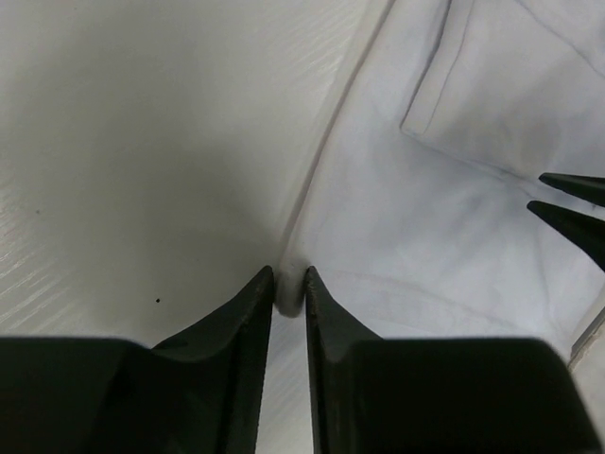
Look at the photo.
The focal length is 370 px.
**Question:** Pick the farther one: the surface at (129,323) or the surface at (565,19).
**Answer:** the surface at (565,19)

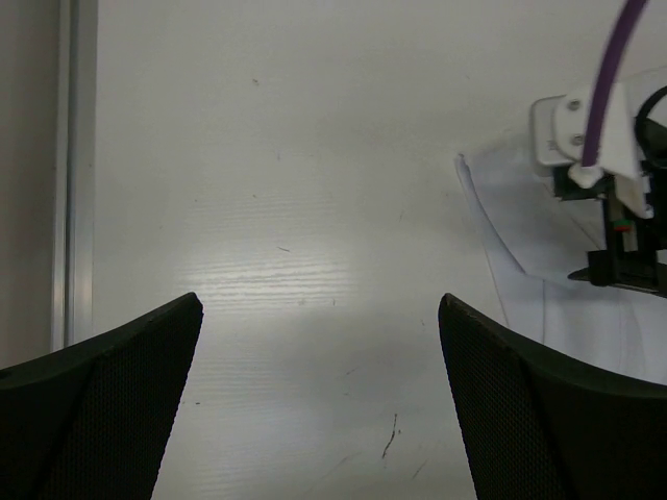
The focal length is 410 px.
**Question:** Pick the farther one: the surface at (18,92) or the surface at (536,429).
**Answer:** the surface at (18,92)

